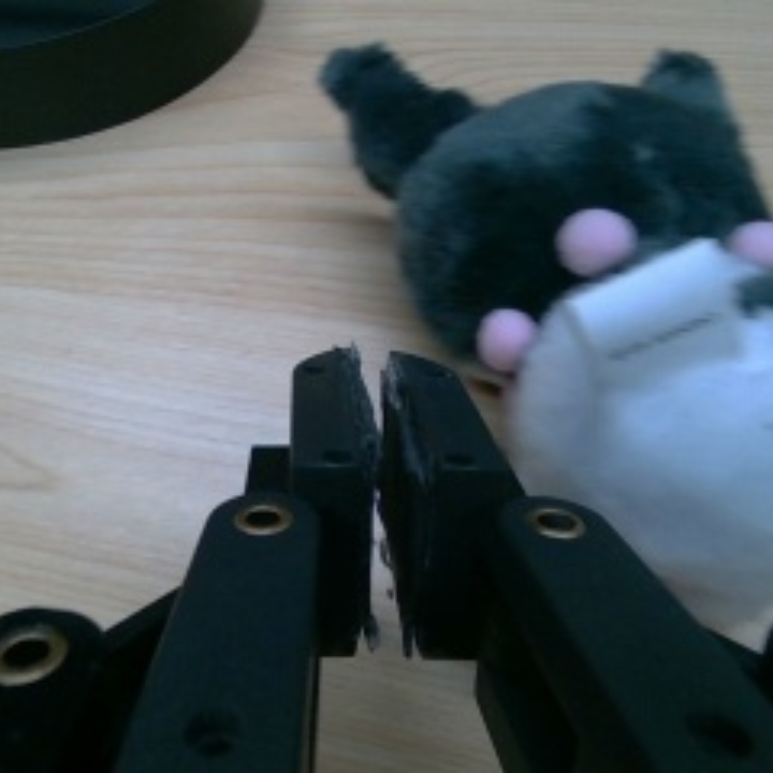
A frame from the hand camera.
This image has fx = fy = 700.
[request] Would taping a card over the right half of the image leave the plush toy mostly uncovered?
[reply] no
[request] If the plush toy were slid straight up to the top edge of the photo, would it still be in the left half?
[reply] no
